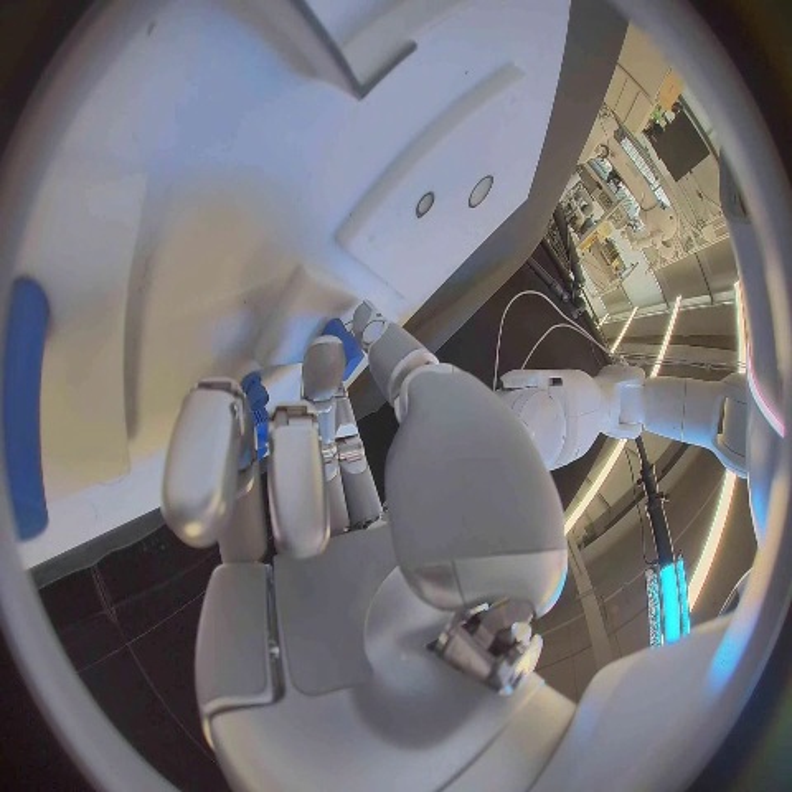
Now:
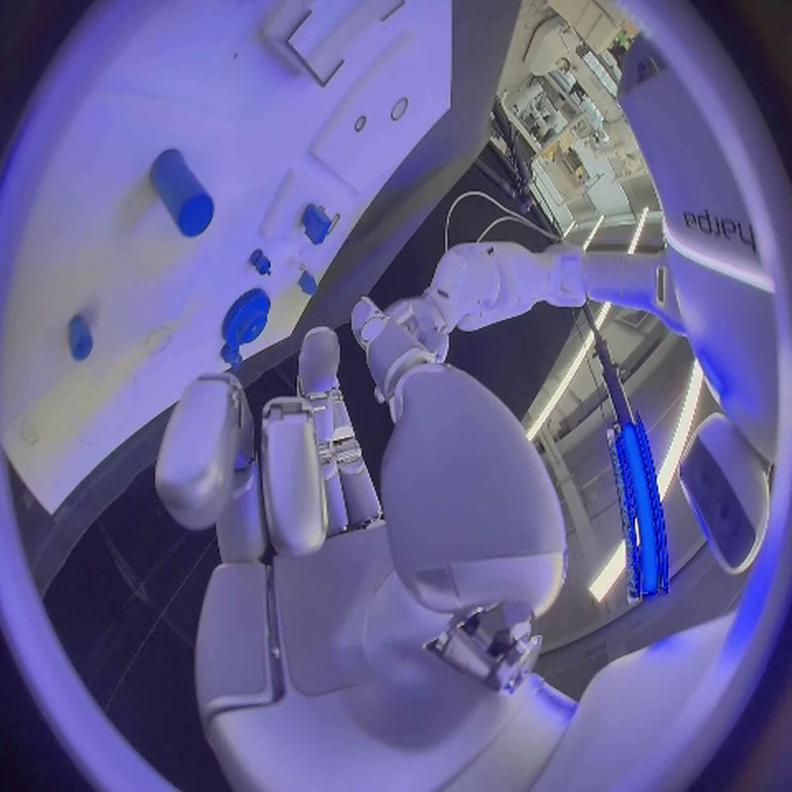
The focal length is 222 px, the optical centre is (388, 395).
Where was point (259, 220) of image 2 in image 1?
[250, 338]
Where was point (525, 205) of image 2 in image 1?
[577, 310]
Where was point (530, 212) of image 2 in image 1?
[581, 316]
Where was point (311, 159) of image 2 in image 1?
[337, 251]
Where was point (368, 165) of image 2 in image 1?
[425, 265]
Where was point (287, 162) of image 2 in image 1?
[293, 254]
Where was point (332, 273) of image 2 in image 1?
[364, 377]
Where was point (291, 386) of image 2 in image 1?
hidden
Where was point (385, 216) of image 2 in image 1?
[433, 319]
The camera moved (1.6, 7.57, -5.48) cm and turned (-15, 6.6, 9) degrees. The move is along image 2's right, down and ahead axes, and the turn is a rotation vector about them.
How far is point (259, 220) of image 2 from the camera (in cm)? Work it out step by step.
Same point in image 1: (250, 338)
Lens distortion: too large to triangulate
Estimated depth: about 13.7 cm
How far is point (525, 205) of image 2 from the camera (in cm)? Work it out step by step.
Same point in image 1: (577, 310)
Lens distortion: too large to triangulate
Estimated depth: about 52.7 cm
